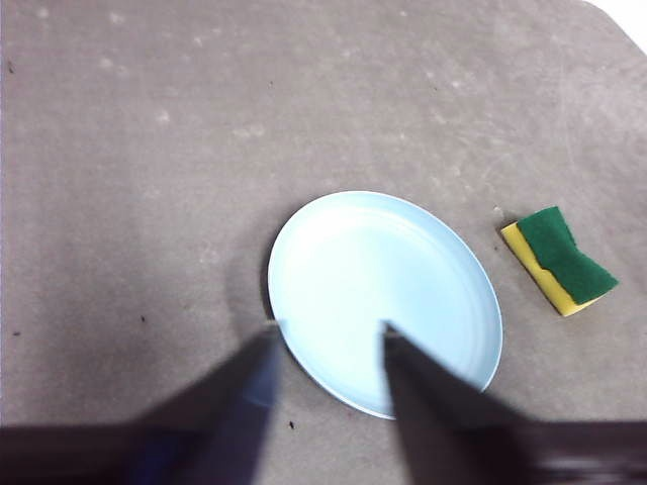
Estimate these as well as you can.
**Question:** In terms of depth, which comes first from the camera: the sponge seen at (560, 260) or the spot at pixel (481, 444)?
**Answer:** The spot at pixel (481, 444).

**Question:** Can you see whether the plate seen at (384, 298) or the spot at pixel (284, 113) is farther from the camera?
**Answer:** The spot at pixel (284, 113).

**Question:** camera-to-spot at pixel (408, 63) minus camera-to-spot at pixel (3, 140)?
**Answer:** 0.258 m.

